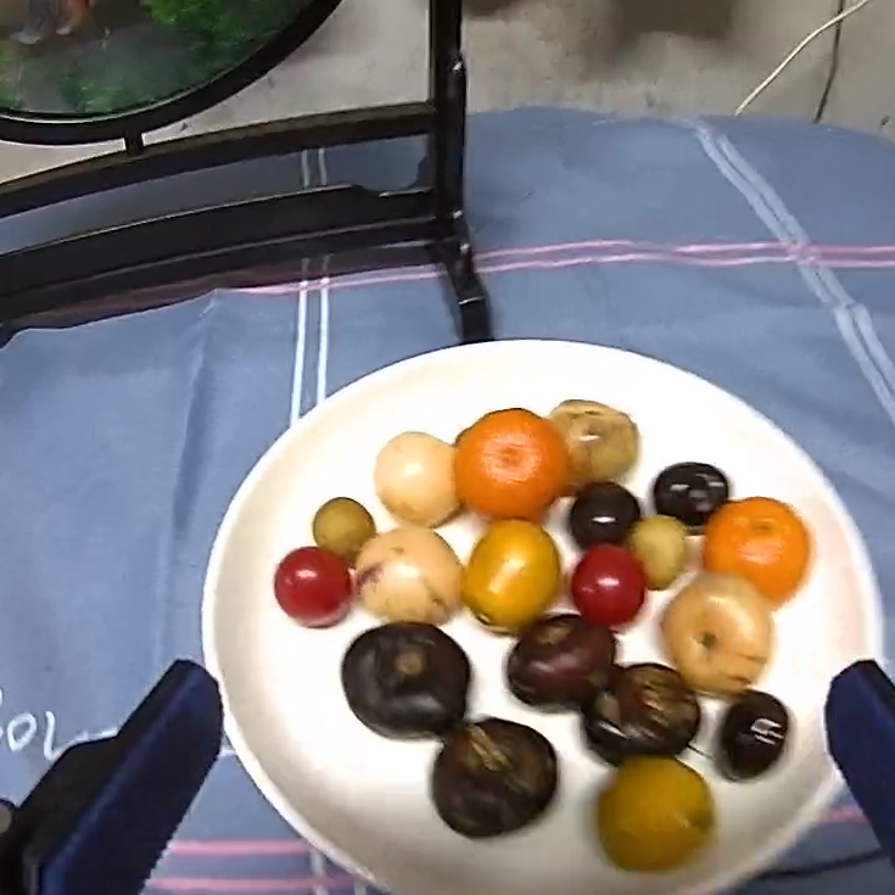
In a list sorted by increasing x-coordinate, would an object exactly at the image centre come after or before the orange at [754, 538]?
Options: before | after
before
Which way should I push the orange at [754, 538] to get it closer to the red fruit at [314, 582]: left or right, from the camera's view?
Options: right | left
left
